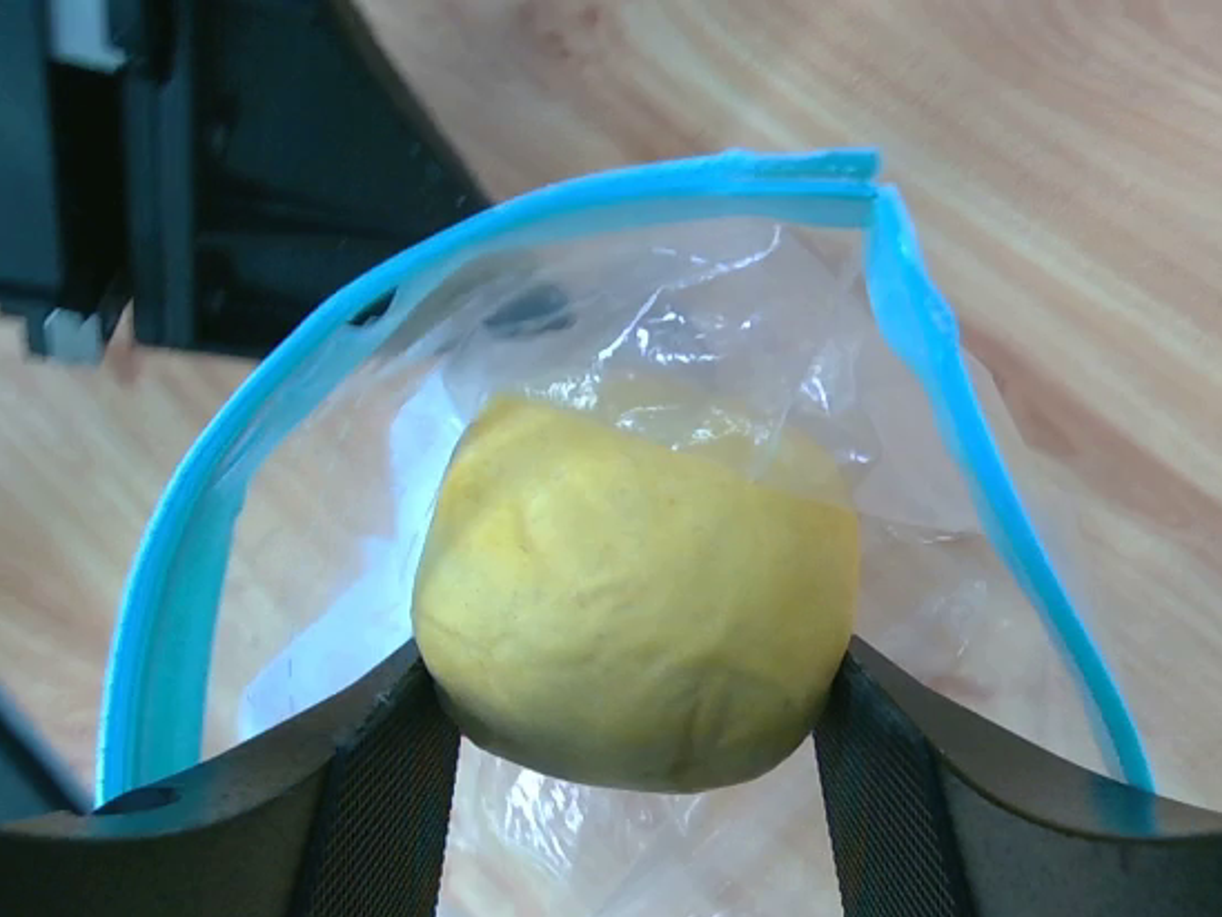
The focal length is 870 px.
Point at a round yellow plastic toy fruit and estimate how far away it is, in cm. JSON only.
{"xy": [635, 606], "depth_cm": 10.4}
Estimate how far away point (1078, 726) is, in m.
0.193
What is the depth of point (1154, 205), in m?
0.189
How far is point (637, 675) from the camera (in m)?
0.104
